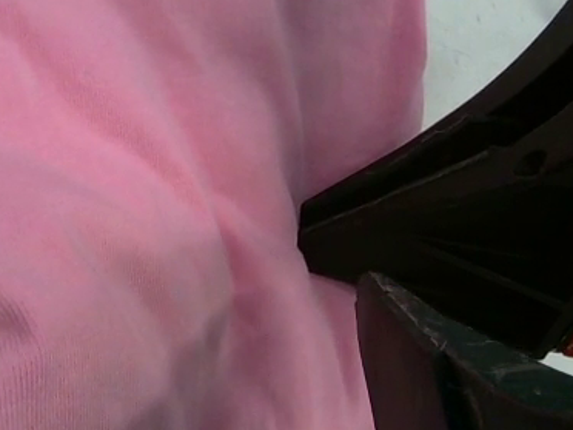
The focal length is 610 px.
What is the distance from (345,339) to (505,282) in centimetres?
5.3

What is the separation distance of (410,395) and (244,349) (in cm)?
6.8

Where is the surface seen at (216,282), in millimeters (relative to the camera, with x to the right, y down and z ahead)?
(-18, 18, 157)

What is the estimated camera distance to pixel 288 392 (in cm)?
17.2

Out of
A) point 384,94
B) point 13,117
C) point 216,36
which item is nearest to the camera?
point 13,117

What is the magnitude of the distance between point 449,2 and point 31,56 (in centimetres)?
27.3

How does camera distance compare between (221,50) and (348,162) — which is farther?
(348,162)

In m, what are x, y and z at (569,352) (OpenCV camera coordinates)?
(0.083, 0.041, 0.185)

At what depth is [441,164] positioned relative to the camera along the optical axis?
0.612ft

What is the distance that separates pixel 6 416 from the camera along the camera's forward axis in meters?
0.089

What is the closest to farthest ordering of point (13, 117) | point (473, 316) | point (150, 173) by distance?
point (13, 117) < point (150, 173) < point (473, 316)

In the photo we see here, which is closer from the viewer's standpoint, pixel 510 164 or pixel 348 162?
pixel 510 164

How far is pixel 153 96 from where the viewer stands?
146 mm

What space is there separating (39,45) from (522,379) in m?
0.110

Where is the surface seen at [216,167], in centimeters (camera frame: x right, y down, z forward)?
(-1.9, -1.3, 16.2)

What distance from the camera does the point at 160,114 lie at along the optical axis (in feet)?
0.480

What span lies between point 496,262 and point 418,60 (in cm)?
8.3

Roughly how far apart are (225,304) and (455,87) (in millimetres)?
229

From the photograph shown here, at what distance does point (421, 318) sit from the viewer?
0.365 feet

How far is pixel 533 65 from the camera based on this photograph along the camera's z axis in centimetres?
17.5

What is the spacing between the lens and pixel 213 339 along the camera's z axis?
156 millimetres

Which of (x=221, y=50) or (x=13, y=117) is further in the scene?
(x=221, y=50)

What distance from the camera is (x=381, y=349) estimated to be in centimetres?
12.8
